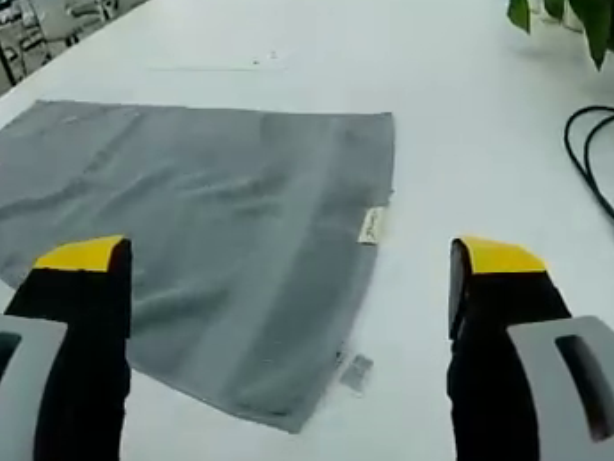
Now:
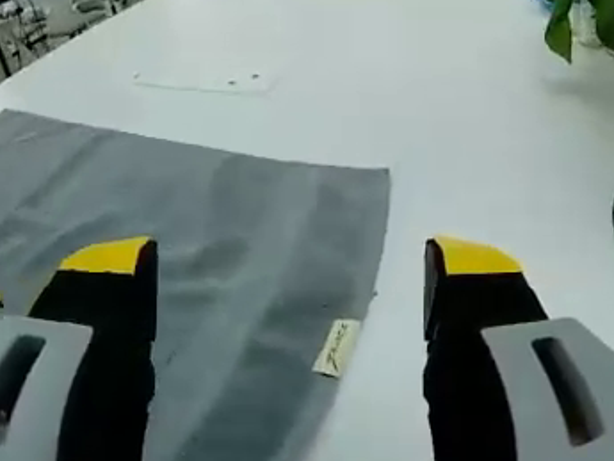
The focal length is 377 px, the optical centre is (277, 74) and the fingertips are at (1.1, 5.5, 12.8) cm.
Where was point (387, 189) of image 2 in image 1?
[392, 127]
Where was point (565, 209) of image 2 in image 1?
[527, 137]
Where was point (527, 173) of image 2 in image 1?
[497, 114]
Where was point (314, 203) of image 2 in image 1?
[337, 141]
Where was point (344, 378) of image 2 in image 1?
[380, 244]
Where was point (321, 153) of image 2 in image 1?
[337, 106]
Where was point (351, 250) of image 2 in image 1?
[370, 169]
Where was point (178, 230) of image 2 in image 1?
[231, 169]
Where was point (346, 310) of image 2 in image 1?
[374, 203]
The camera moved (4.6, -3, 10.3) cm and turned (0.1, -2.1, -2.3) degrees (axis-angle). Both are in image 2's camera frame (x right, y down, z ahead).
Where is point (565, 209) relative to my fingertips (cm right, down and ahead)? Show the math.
Match in image 1: (527, 137)
Lens distortion: too large to triangulate
Estimated depth ≈ 21.7 cm
Right of the camera ≈ 22.5 cm
Down from the camera ≈ 10.6 cm
Offset = (right, down, depth) − fingertips = (22.5, 10.6, 21.7) − (1.1, 5.5, 12.8) = (21.4, 5.1, 8.9) cm
Between the fingers? no
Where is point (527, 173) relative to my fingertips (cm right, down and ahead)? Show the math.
Match in image 1: (497, 114)
Lens distortion: too large to triangulate
Estimated depth ≈ 26.2 cm
Right of the camera ≈ 21.4 cm
Down from the camera ≈ 8.5 cm
Offset = (right, down, depth) − fingertips = (21.4, 8.5, 26.2) − (1.1, 5.5, 12.8) = (20.3, 3.0, 13.4) cm
Between the fingers? no
